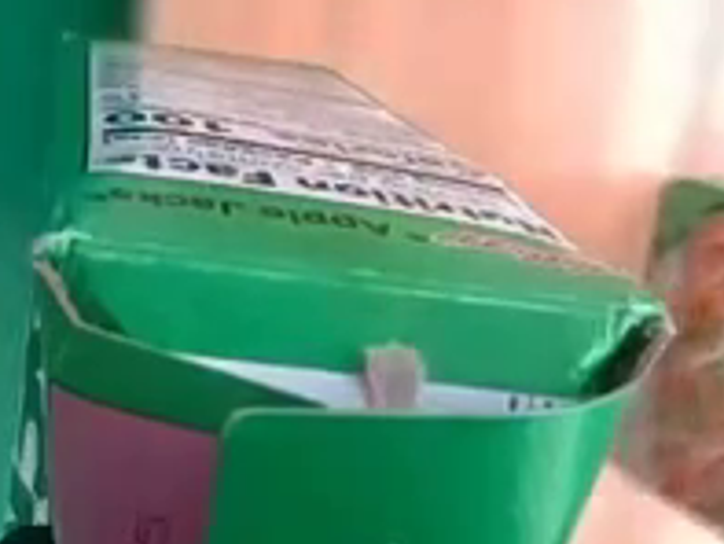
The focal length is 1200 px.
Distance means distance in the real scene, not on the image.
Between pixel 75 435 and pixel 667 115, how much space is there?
0.802ft

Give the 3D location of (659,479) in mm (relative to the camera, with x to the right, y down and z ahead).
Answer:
(68, 49, 293)

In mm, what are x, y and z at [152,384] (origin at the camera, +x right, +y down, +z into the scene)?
(-12, 6, 66)

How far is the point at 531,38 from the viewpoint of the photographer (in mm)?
275

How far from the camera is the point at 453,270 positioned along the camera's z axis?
0.246 ft

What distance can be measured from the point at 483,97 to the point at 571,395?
8.05 inches

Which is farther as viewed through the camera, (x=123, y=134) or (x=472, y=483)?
(x=123, y=134)

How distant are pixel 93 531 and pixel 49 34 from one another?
0.226 m

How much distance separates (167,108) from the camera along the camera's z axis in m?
0.108

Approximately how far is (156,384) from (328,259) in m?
0.013

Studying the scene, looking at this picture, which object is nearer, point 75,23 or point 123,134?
point 123,134

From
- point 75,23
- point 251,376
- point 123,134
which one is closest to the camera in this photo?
point 251,376

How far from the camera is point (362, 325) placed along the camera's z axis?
0.230 feet

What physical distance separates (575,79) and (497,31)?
0.073ft

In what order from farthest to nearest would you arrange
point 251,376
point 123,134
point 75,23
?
point 75,23 → point 123,134 → point 251,376

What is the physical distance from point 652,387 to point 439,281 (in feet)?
0.770

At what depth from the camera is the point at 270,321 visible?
69 mm

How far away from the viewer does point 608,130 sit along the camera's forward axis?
0.288m

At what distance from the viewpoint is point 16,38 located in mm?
272

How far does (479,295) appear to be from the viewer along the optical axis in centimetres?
7.2

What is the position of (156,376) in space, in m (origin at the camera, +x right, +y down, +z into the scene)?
(-0.011, 0.006, 0.066)

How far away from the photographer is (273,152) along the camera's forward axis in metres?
0.097
